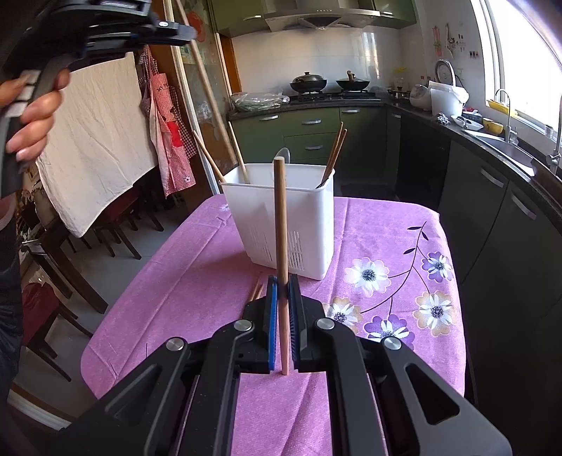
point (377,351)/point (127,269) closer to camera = point (377,351)
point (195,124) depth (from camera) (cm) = 108
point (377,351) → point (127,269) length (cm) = 202
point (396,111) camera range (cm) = 120
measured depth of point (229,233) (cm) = 45
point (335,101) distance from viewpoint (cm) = 144
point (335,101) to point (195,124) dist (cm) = 107
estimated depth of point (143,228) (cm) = 200
